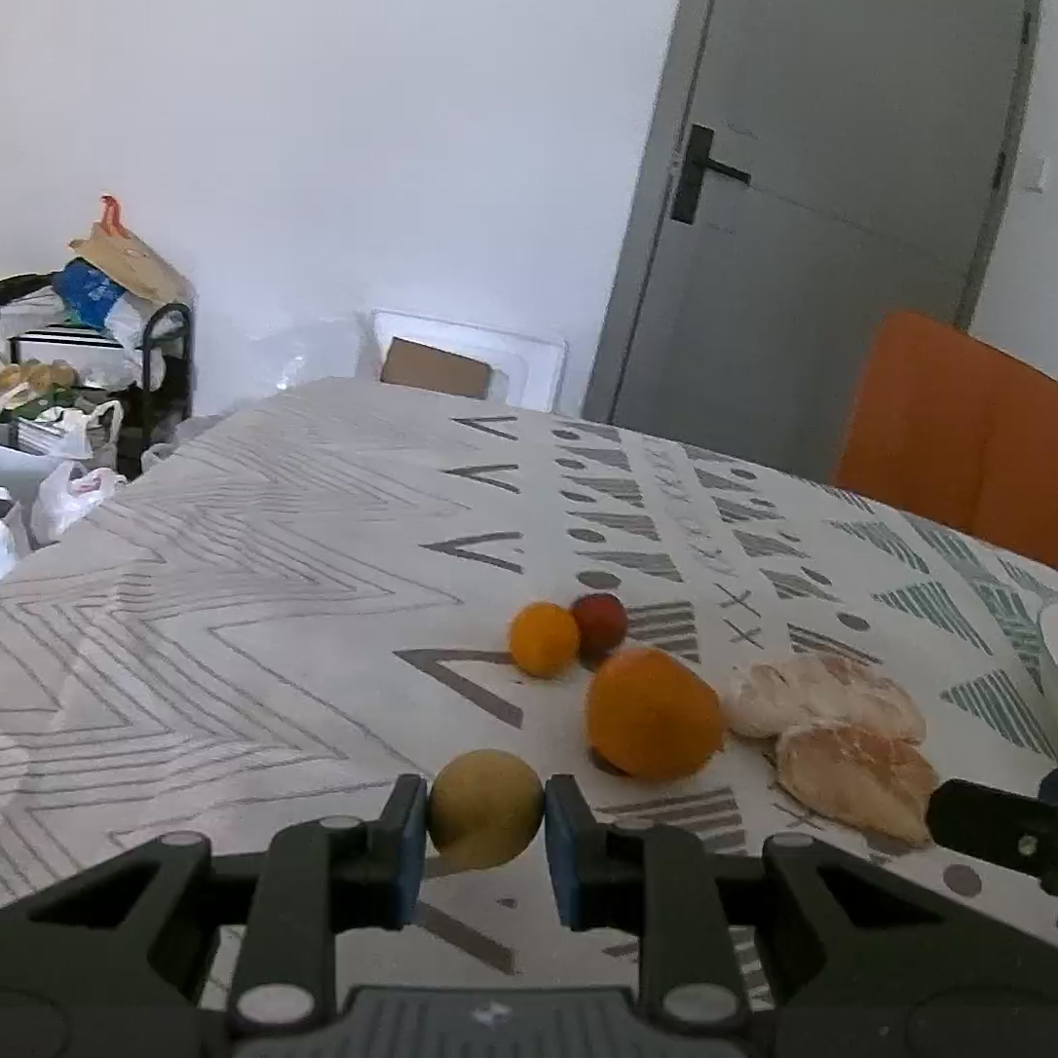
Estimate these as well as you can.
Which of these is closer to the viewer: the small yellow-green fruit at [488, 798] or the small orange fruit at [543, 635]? The small yellow-green fruit
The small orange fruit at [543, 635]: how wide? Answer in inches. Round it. About 1 in
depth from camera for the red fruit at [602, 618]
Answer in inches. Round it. About 10 in
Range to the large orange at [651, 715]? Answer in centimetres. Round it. About 20 cm
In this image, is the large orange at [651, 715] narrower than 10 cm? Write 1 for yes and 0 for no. 1
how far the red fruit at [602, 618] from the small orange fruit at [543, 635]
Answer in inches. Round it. About 1 in
